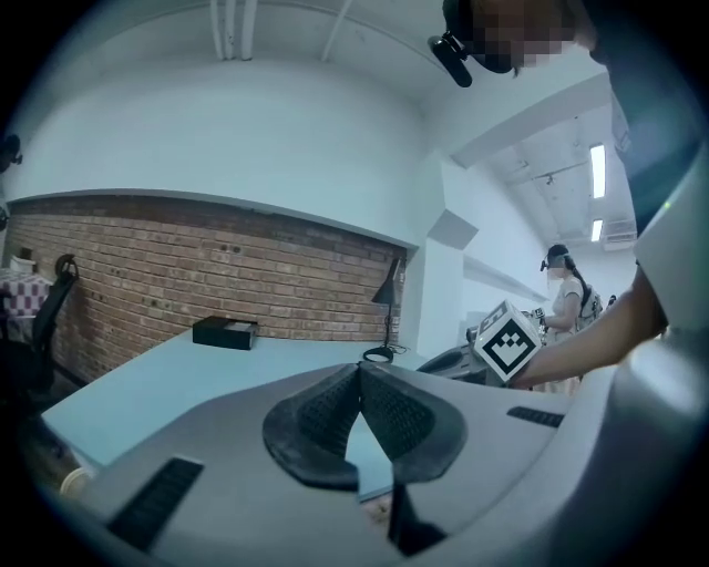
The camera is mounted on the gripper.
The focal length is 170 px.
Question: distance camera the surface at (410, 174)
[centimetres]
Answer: 106.7 cm

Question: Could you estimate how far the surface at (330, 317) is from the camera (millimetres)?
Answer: 958 mm

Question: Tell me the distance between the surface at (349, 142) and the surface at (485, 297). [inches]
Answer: 78.4 in

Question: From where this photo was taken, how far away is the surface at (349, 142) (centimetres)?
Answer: 88.4 cm

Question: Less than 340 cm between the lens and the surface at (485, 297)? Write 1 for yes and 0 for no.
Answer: 1

